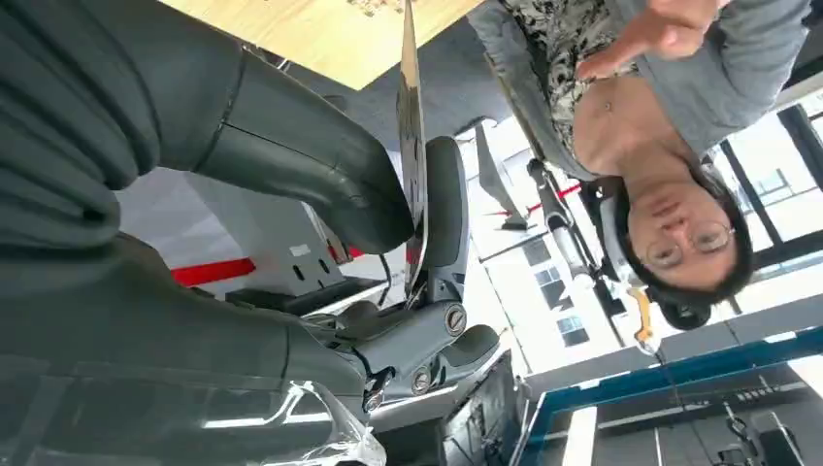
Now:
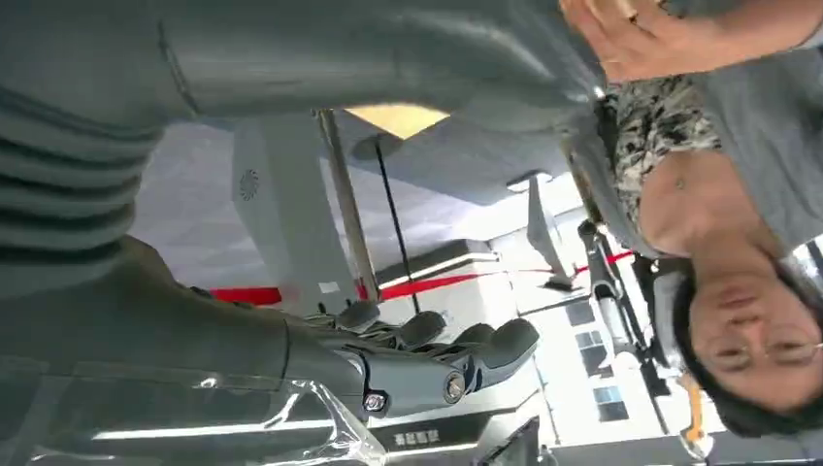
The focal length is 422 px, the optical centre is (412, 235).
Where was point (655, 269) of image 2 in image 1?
[599, 195]
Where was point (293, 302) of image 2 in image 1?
[267, 269]
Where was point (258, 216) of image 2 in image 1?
[217, 191]
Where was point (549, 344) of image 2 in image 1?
[512, 284]
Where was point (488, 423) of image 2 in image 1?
hidden
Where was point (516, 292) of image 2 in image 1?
[476, 240]
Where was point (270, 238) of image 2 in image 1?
[233, 210]
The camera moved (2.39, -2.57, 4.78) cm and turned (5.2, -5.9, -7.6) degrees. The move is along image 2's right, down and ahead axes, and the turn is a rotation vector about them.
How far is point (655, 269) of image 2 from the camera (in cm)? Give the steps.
Same point in image 1: (599, 195)
Lens distortion: small
Corrected for the turn = (599, 195) rotated by (-5.2, 5.9, 7.6) degrees = (654, 262)
Parallax in y = 262 - 269 = -7 px, too small to triangulate
Depth ≈ 161.2 cm
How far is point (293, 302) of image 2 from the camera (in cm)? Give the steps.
Same point in image 1: (267, 269)
Lens distortion: small
Corrected for the turn = (267, 269) rotated by (-5.2, 5.9, 7.6) degrees = (307, 290)
Parallax in x = 307 - 293 = 14 px
Pixels from centre = 307 - 412 = -105 px
Depth = (focal length * move right - pixels from centre * move ahead) / parallax = (422 * 2.39 - (-105) * 4.78) / 14 = (1008.58 - (-501.9)) / 14 = 1510.48 / 14 = 107.9 cm
